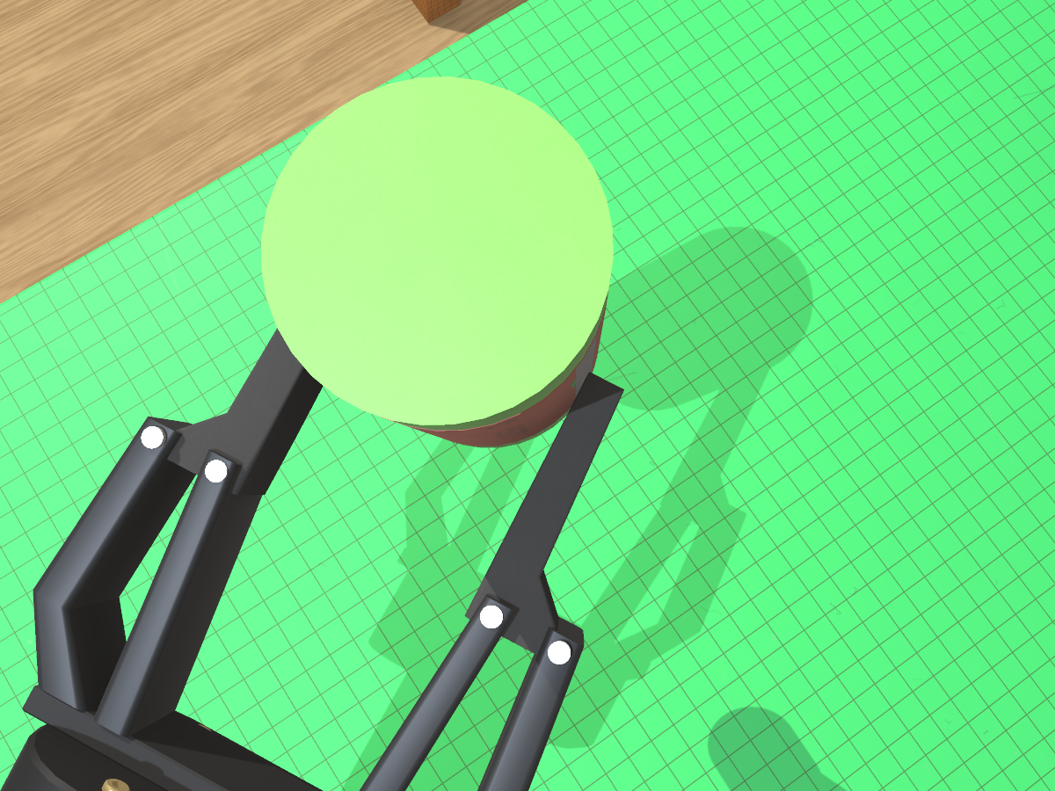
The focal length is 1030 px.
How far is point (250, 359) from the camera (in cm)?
43.6
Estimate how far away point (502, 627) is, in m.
0.203
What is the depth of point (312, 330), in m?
0.152
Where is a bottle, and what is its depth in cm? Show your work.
Location: (442, 259)
Edges: (271, 196), (605, 307)
Span in the image = sqrt((605 - 271)^2 + (307 - 196)^2) = 352 px
Real span: about 5.3 cm
Distance = focal length * real span / span in the image = 1030 * 5.3 / 352 = 15.5 cm
